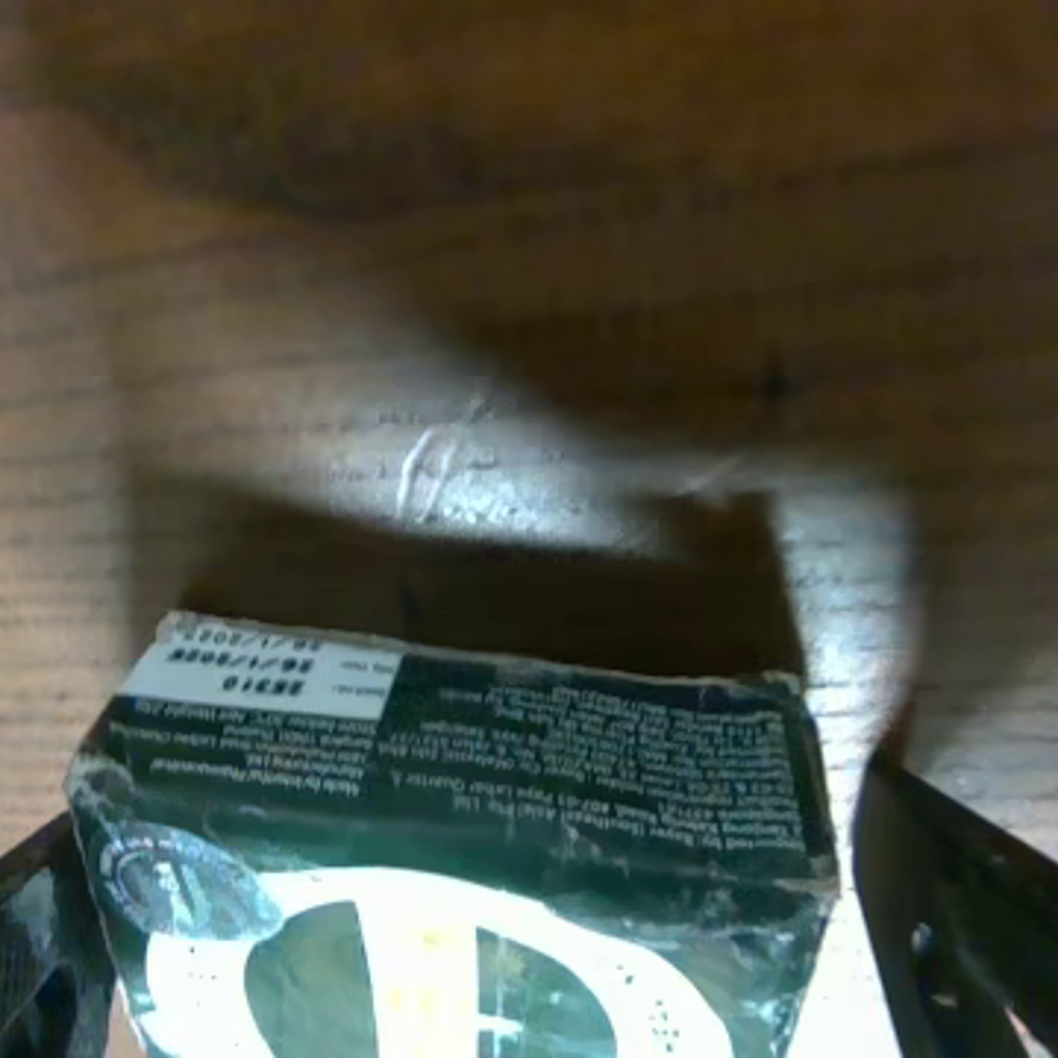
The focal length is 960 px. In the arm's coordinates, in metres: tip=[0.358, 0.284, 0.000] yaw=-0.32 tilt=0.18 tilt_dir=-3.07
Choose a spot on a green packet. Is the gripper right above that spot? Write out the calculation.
Green packet: at (448, 850)
Going straight down, the gripper lands at: (459, 874)
Error right in the picture ≈ 0.002 m
Error up in the picture ≈ 0.020 m
Picture right, in the arm's axes = (cos(yaw), sin(yaw)) = (cos(-0.32), sin(-0.32)) = (0.949, -0.315)
Picture up, in the arm's axes = (-sin(yaw), cos(yaw)) = (0.315, 0.949)
Move = error right * picture right + error up * picture up = 0.002 * (0.949, -0.315) + 0.020 * (0.315, 0.949) = (0.008, 0.018) m
Goal = tip + move = (0.358, 0.284) + (0.008, 0.018) = (0.366, 0.302) m
Length of the move = sqrt(0.008^2 + 0.018^2) = 0.01970 m
Lined up (within 0.02 m)? 0.01970 < 0.02, so yes
